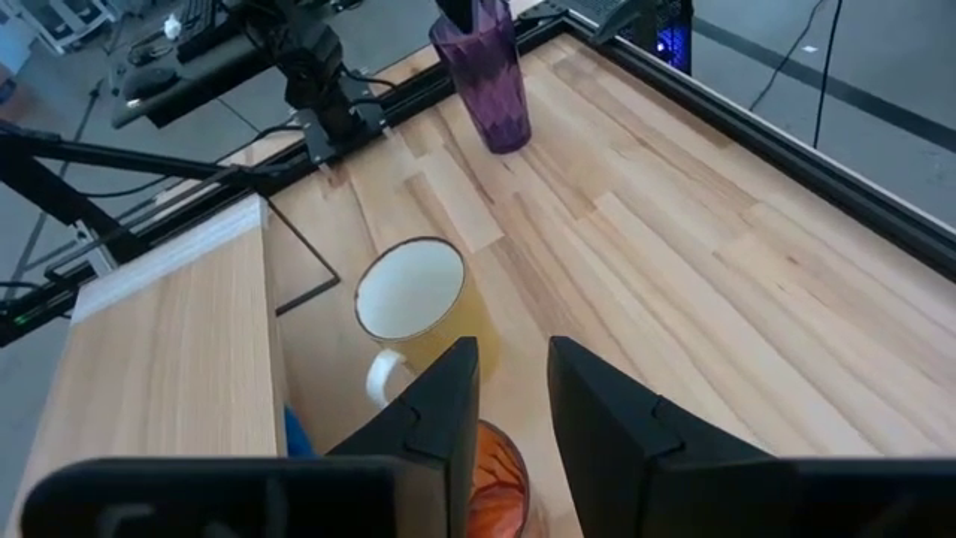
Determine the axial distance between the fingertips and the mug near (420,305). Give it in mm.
239 mm.
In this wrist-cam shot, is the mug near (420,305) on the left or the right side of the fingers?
Left.
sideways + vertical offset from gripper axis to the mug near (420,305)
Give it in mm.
Left: 53 mm, down: 96 mm.
